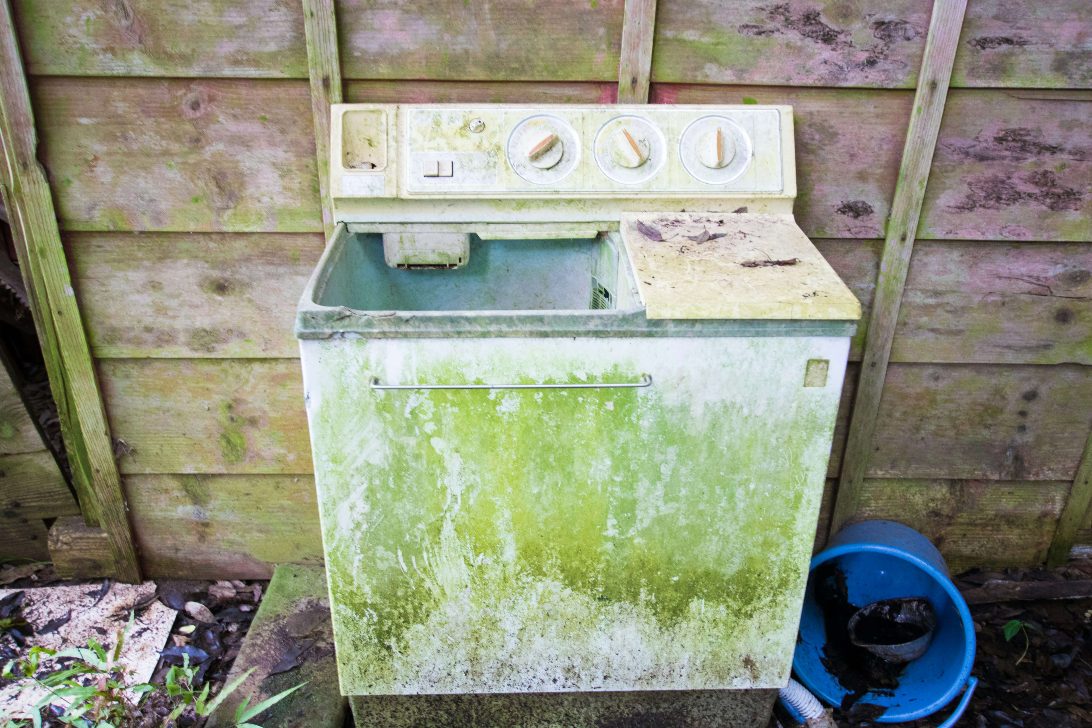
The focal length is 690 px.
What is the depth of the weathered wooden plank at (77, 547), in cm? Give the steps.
Edges: (48, 547), (109, 547)
Physical span ≈ 18.3 cm
Span in the image = 109 − 48 = 61 px
Depth = focal length × physical span ÷ span in the image = 690 × 18.3 ÷ 61 = 207.0 cm
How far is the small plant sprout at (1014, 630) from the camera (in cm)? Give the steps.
Edges: (1017, 619), (1017, 665)
Physical span ≈ 13.1 cm
Span in the image = 665 − 619 = 46 px
Depth = focal length × physical span ÷ span in the image = 690 × 13.1 ÷ 46 = 196.5 cm
